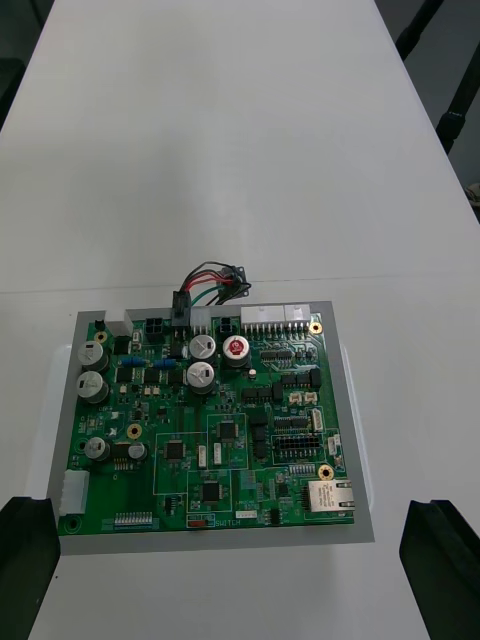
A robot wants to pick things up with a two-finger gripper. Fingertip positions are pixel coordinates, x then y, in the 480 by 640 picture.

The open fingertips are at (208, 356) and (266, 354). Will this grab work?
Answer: No

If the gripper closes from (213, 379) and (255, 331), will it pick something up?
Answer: No

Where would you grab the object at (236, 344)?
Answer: [[236, 332], [240, 379]]

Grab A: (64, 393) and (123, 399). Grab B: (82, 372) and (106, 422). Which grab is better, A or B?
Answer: A

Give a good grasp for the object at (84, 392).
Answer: [[74, 395], [117, 388]]

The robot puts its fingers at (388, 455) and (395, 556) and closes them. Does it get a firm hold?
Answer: No

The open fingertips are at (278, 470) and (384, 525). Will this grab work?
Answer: Yes

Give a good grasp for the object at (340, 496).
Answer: [[325, 462], [331, 532]]

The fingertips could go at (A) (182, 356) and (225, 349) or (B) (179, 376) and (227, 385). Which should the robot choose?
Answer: B

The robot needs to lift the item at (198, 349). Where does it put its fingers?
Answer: [[199, 415], [202, 326]]

